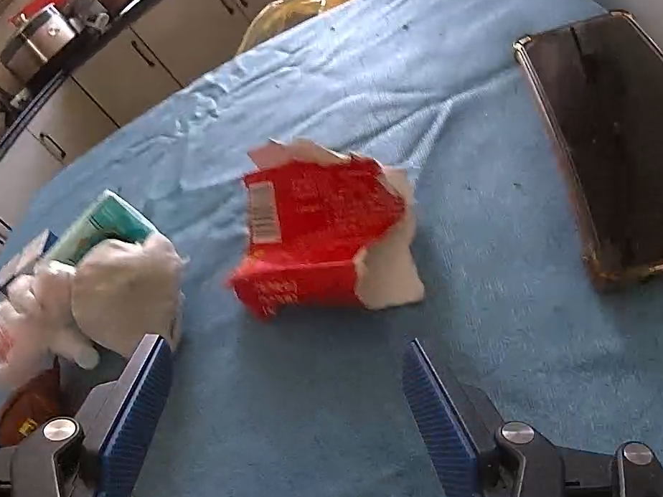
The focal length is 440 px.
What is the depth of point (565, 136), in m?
0.156
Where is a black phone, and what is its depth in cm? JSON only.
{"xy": [637, 164], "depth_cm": 12.7}
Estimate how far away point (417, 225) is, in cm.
18.3
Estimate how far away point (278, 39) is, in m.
0.424
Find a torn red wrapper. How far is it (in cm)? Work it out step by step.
Position in the image: (330, 219)
Edges: (314, 143), (327, 304)
Size in the image = sqrt((327 - 314)^2 + (304 - 143)^2) = 162 px
Real size ≈ 6.9 cm
Depth = focal length * real size / size in the image = 440 * 6.9 / 162 = 18.7 cm
